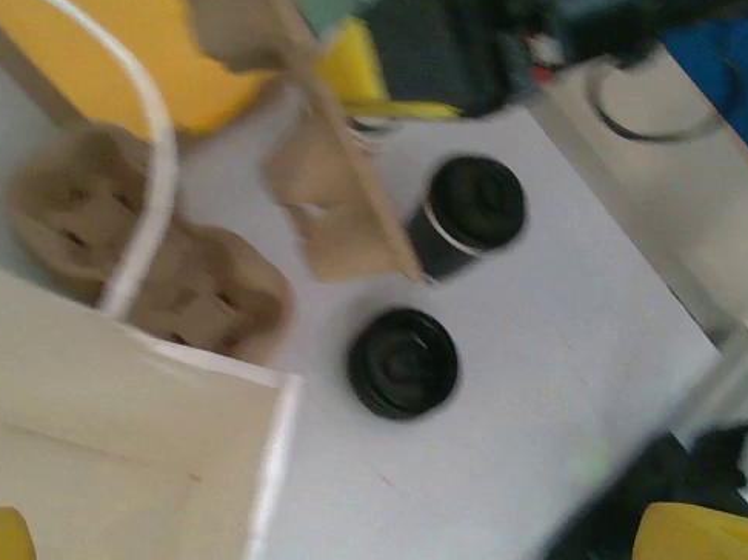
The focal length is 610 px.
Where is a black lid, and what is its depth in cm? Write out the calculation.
Location: (405, 359)
Endpoints: (366, 403), (442, 327)
Apparent size = √((442 - 366)² + (403 - 327)²) = 107 px
Actual size ≈ 9.1 cm
Distance from the camera = focal length · actual size / apparent size = 610 · 9.1 / 107 = 51.9 cm
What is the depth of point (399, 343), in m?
0.502
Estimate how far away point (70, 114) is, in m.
0.475
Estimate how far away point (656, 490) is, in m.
0.515
